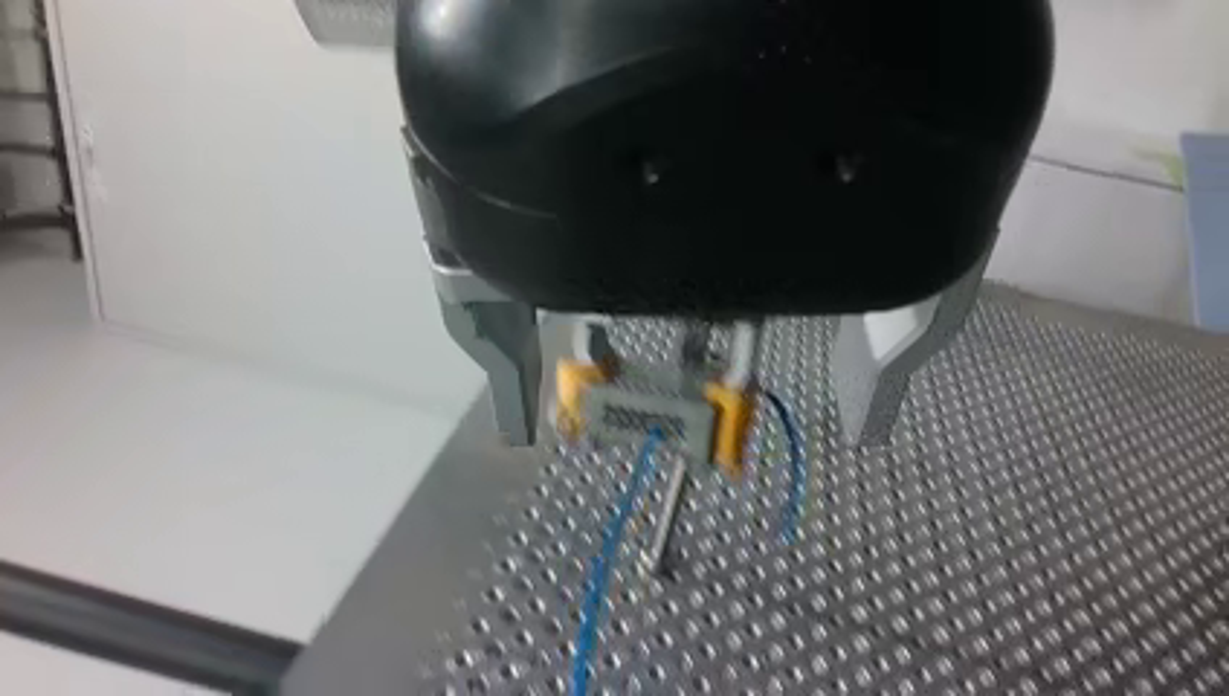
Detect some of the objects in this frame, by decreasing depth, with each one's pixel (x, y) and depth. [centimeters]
metal rod: [59, 216], 189.9 cm
metal rod: [15, 149], 182.1 cm
blue wire: [792, 506], 50.0 cm
metal rod: [656, 555], 43.7 cm
metal rod: [39, 607], 39.2 cm

